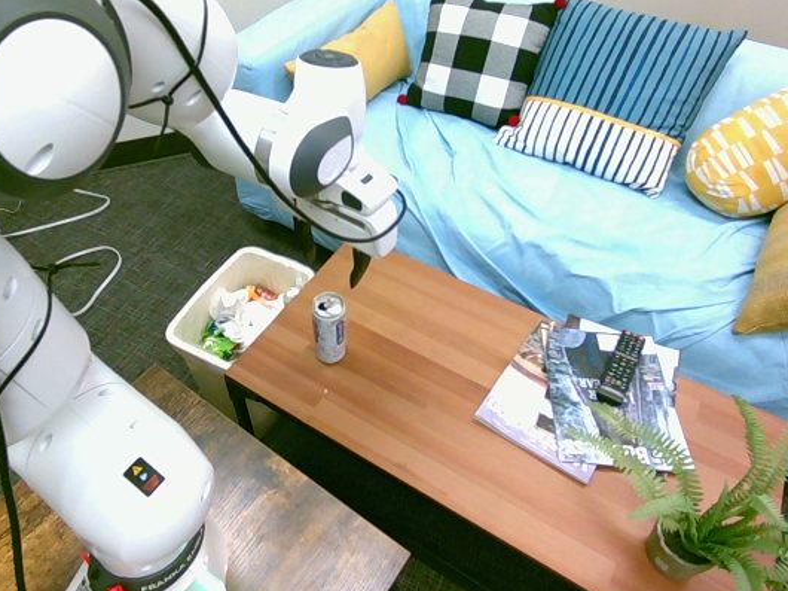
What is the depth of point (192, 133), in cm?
63.3
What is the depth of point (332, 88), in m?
0.651
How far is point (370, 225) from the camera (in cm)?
75.9
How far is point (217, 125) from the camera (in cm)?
65.4
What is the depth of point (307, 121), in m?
0.632
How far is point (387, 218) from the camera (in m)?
0.765
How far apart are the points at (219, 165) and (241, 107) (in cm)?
7.2
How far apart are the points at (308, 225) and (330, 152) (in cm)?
24.6
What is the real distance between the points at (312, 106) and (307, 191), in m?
0.091
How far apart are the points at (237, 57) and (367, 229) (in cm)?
36.9
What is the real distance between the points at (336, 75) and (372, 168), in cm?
14.9
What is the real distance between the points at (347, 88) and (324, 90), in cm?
2.9
